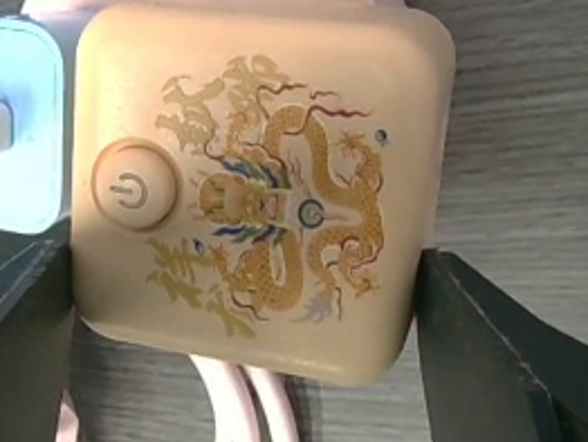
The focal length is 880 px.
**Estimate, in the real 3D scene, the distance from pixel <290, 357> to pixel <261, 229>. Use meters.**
about 0.020 meters

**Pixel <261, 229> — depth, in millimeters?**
about 132 millimeters

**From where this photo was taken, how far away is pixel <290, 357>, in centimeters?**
about 13.5 centimeters

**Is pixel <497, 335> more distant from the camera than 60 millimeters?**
yes

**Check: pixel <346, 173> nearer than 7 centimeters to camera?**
no

